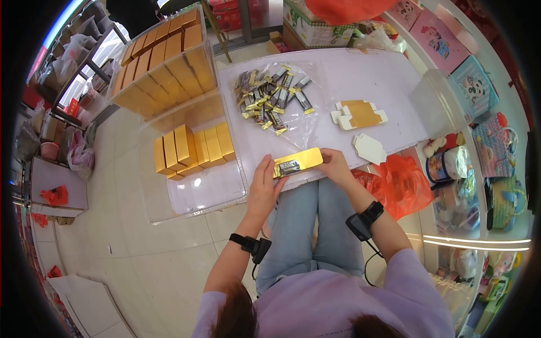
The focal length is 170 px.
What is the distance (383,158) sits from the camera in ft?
1.528

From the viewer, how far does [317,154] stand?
422 mm

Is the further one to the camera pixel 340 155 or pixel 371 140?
pixel 371 140

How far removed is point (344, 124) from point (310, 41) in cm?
67.6

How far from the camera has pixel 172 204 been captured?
1.462 ft

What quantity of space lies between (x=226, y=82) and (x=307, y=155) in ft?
1.205

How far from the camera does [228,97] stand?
19.76 inches

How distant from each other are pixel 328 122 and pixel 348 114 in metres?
0.071

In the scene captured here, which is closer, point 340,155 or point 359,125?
point 340,155

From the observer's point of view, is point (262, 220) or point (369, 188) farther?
point (369, 188)

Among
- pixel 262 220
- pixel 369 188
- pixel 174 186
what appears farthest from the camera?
pixel 369 188

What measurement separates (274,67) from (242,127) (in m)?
0.245

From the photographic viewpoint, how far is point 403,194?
0.829 meters

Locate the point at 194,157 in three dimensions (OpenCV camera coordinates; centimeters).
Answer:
(-21.7, -3.4, 42.4)

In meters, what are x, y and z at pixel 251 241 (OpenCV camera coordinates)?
(-0.058, 0.166, 0.377)

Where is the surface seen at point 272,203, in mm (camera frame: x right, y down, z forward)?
(-7, 79, 413)

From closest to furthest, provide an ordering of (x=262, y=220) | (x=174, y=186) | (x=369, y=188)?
(x=262, y=220)
(x=174, y=186)
(x=369, y=188)

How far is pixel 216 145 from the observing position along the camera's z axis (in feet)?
1.405

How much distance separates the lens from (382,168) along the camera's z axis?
0.936 metres

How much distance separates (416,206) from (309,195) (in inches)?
32.12

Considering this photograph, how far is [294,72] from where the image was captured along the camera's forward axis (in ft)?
1.715

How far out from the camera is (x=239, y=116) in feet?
1.606

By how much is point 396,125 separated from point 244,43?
4.401ft
